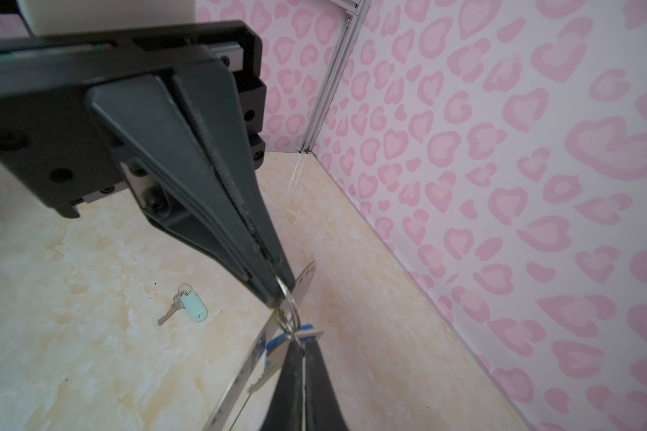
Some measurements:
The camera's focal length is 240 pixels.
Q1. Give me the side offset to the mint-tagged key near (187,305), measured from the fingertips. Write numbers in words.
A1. left by seventeen centimetres

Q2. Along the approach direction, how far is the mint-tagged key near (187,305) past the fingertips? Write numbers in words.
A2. twenty centimetres

